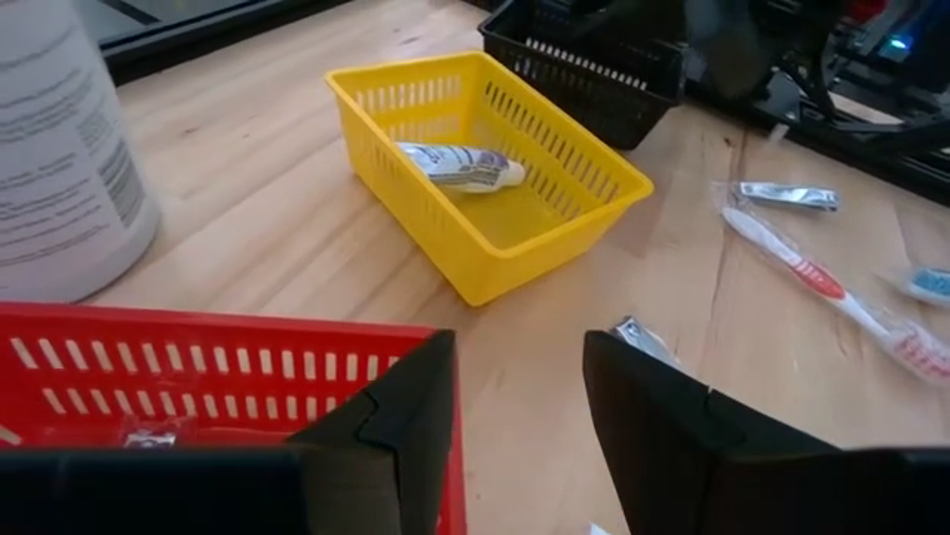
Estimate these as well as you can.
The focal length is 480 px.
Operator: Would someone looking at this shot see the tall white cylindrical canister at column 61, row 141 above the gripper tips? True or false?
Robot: true
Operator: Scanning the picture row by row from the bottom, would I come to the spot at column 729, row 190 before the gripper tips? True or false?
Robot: false
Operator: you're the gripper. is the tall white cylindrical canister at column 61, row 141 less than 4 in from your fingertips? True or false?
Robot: false
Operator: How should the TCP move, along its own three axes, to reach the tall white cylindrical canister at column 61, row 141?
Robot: 6.0 in left, 1.6 in up, 2.8 in forward
